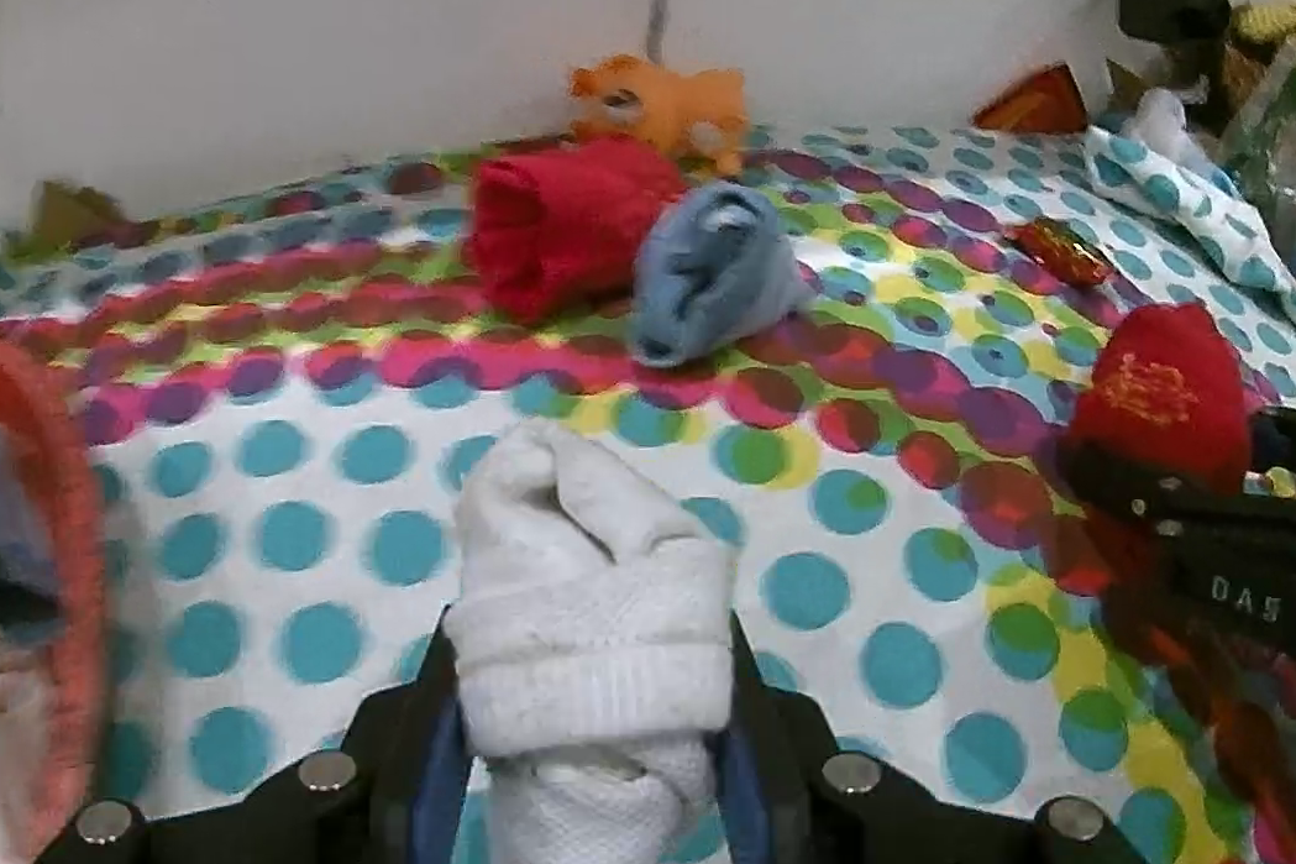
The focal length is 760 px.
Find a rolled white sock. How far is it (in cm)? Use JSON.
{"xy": [588, 560], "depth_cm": 10.3}
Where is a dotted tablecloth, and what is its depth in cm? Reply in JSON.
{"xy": [304, 461], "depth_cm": 22.3}
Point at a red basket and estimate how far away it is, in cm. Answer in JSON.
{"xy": [75, 511], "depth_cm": 16.3}
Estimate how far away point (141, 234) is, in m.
0.324
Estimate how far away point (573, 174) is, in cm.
24.3
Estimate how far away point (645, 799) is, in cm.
9.0
